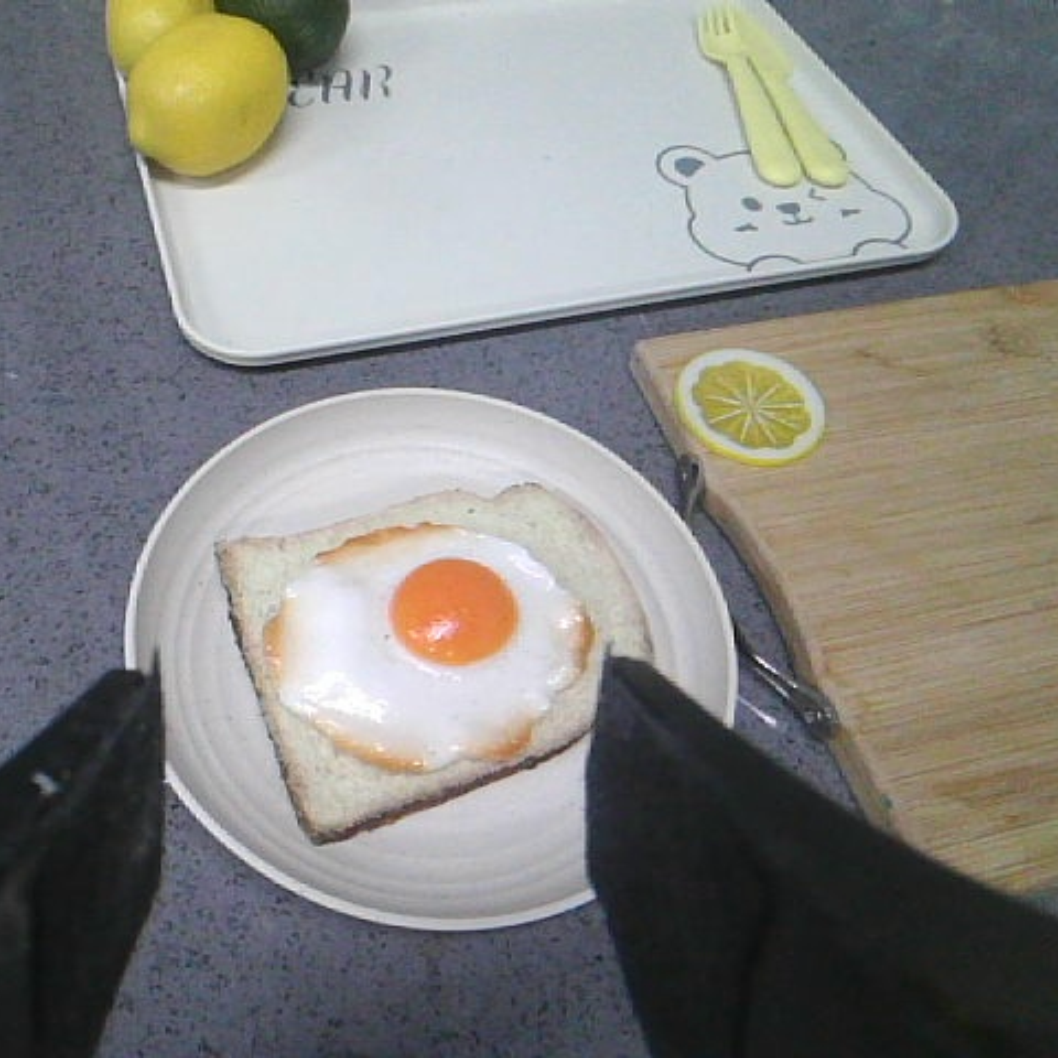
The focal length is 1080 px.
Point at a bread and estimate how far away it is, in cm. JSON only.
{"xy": [342, 794], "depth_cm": 32.3}
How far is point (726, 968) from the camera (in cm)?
8.4
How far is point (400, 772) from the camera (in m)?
0.33
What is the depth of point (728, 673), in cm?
34.8
